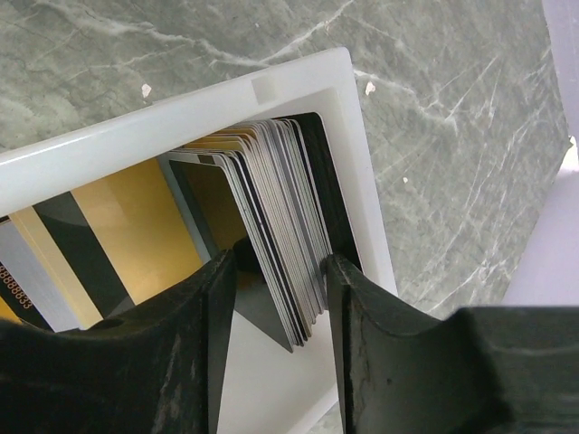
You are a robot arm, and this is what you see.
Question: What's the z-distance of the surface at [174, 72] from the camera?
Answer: Around 15.5cm

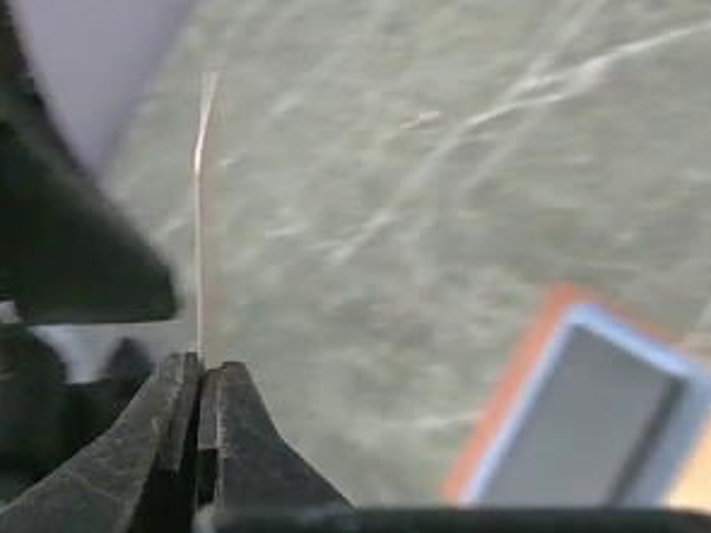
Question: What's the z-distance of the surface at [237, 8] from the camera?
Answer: Around 67.4cm

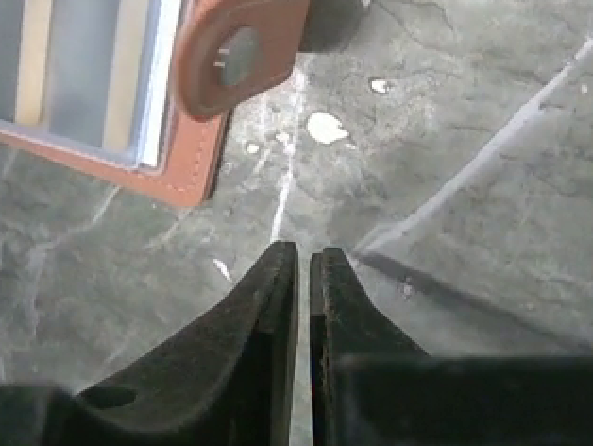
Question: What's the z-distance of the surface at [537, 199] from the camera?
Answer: Around 13.7cm

